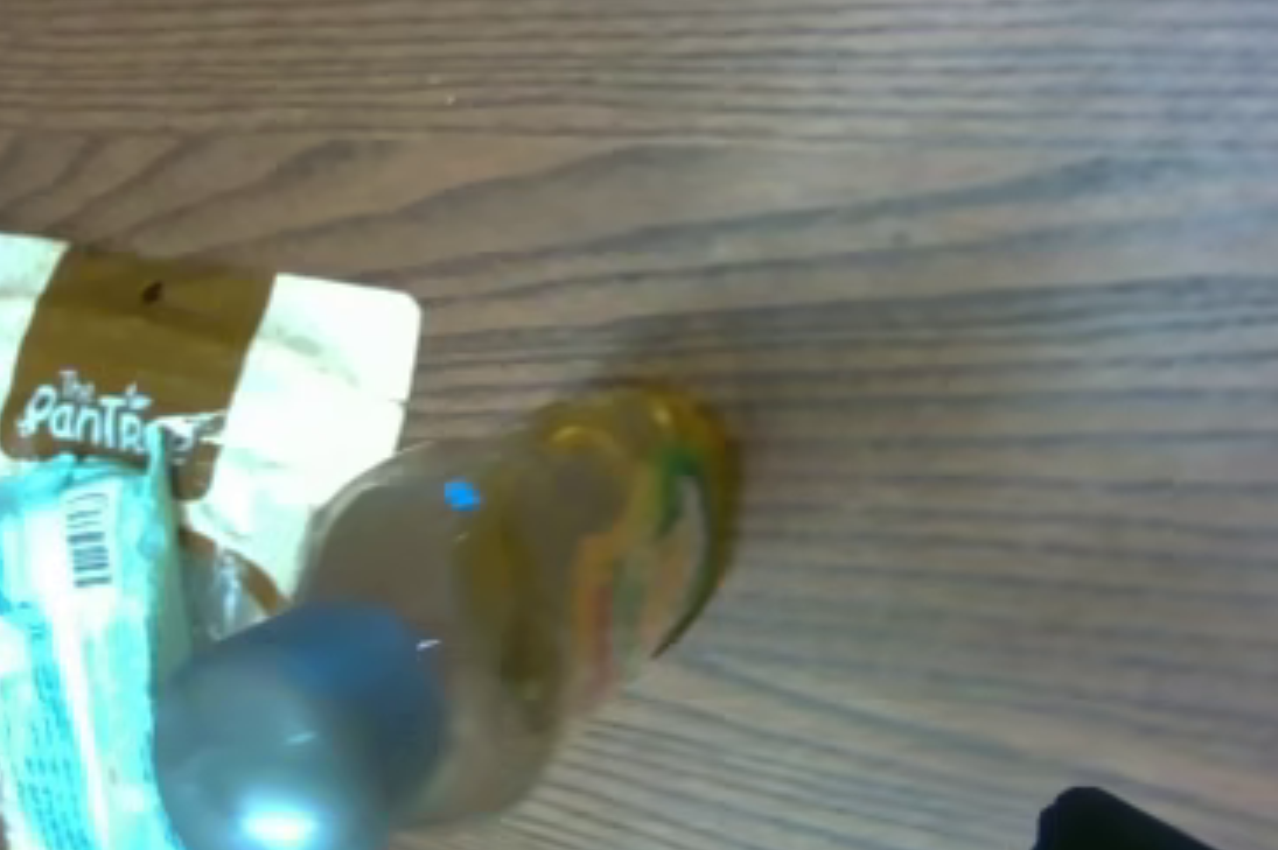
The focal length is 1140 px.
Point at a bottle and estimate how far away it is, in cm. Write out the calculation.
Location: (512, 554)
Edge pixels: (324, 513), (556, 741)
Apparent span = sqrt((556 - 324)^2 + (741 - 513)^2) = 325 px
Physical span: about 4.7 cm
Depth = focal length * physical span / apparent span = 1140 * 4.7 / 325 = 16.5 cm
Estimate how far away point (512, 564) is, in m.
0.164
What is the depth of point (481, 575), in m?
0.157
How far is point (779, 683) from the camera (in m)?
0.267
